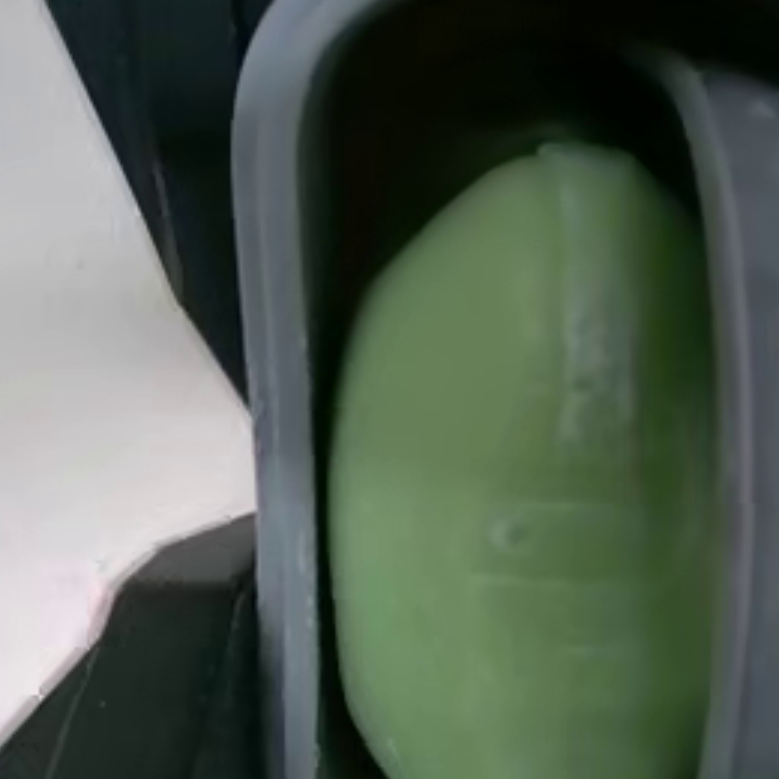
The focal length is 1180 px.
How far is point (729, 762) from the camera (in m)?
0.062
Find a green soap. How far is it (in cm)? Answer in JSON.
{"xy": [525, 396], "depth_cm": 5.8}
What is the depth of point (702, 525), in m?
0.060
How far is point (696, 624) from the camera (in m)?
0.062
